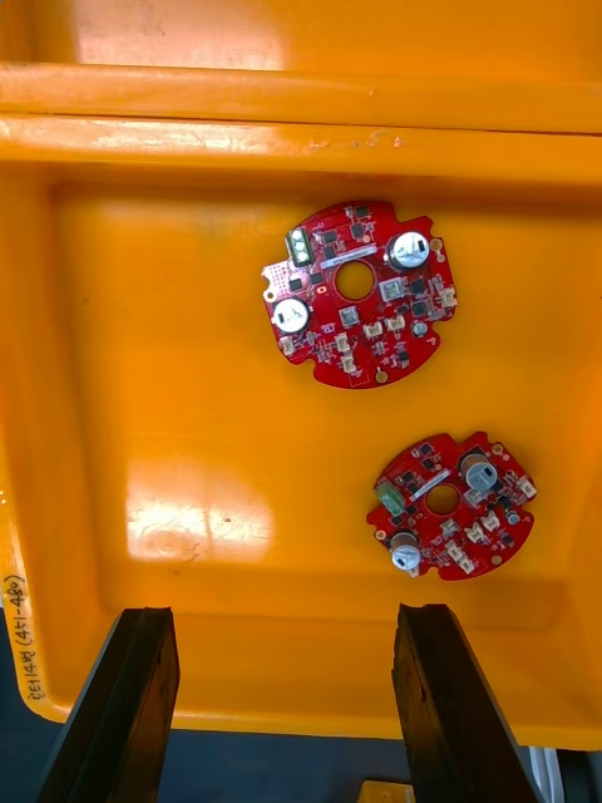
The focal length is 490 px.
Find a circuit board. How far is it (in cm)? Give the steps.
Location: (413, 280)
Opposite edges: (270, 317), (450, 272)
Size in pixels = √((450 − 270)² + (317 − 272)²) = 186 px
Real size ≈ 9.0 cm
Distance from the camera = focal length × real size ÷ size in pixels = 490 × 9.0 ÷ 186 = 23.7 cm
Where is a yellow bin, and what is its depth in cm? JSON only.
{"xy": [149, 408], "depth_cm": 27.6}
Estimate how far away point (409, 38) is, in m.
0.213
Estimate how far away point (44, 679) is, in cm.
26.6
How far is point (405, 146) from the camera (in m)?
0.170
